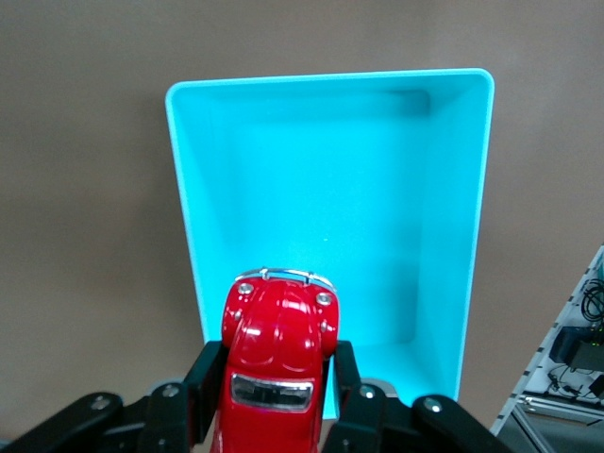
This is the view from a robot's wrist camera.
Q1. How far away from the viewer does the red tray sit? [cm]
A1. I can't spot any red tray.

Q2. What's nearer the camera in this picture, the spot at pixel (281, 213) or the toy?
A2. The toy.

